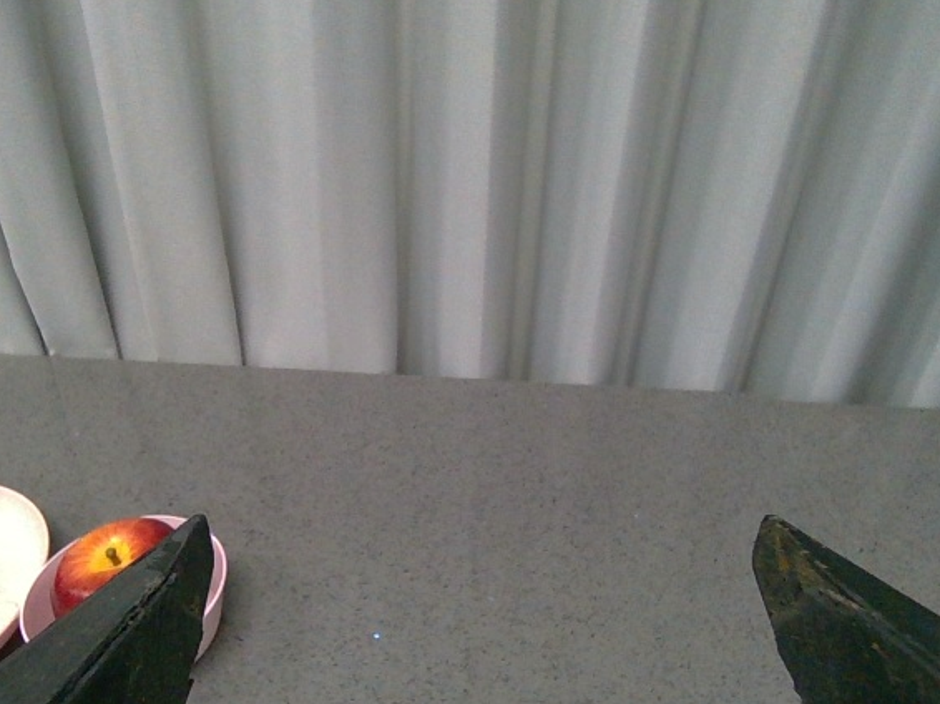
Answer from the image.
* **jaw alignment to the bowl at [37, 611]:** 0.240 metres to the left and 0.253 metres down.
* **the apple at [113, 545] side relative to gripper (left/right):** Left.
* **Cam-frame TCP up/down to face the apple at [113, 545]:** Down.
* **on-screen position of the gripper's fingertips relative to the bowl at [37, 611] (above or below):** Above.
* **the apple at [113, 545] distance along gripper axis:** 0.220 metres.
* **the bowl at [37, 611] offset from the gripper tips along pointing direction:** 0.201 metres.
